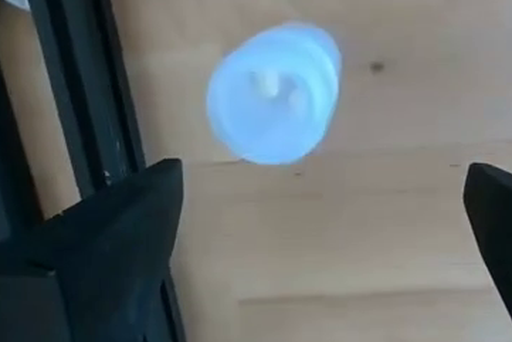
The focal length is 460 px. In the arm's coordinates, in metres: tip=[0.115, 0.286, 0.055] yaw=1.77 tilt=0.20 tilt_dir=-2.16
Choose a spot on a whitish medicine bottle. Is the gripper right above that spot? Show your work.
Whitish medicine bottle: pixel (273, 112)
Spot straight below the gripper: (336, 120)
Error right in the image ≈ -0.014 m
Error up in the image ≈ 0.016 m
Image right, in the arm's axes = (cos(yaw), sin(yaw)) = (cos(1.77), sin(1.77)) = (-0.198, 0.980)
Image up, in the arm's axes = (-sin(yaw), cos(yaw)) = (-0.980, -0.198)
Move = error right × image right + error up × image up = -0.014 × (-0.198, 0.980) + 0.016 × (-0.980, -0.198) = (-0.013, -0.017) m
Target = tip + move = (0.115, 0.286) + (-0.013, -0.017) = (0.102, 0.269) m
Distance to move = √((-0.013)² + (-0.017)²) = 0.021 m
Lined up (within 0.02 m)? 0.021 ≥ 0.02, so no
